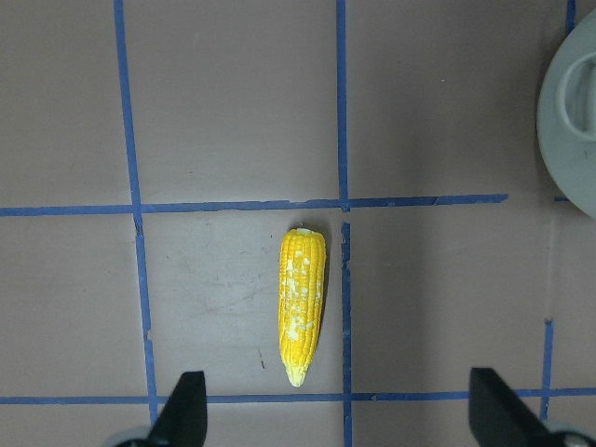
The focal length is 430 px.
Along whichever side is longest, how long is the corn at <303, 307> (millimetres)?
175 mm
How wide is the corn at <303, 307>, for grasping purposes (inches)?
1.9 in
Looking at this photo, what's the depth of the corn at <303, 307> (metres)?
0.451 m
